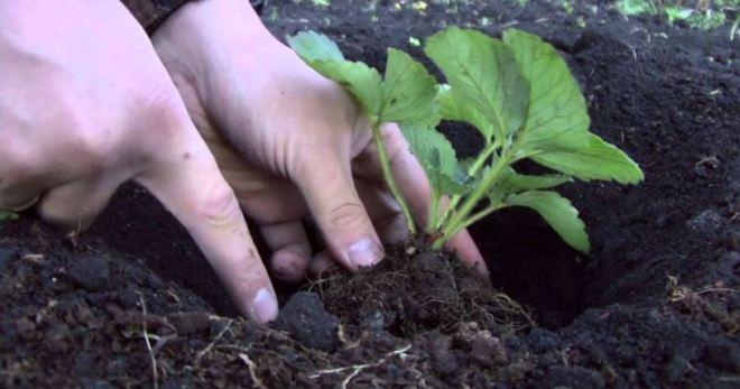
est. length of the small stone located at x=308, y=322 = 2.5 cm
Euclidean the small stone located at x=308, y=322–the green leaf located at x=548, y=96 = 13.2 cm
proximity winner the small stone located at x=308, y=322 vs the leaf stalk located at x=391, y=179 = The small stone
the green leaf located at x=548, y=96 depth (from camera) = 55.0 cm
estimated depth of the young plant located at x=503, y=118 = 57.4 cm
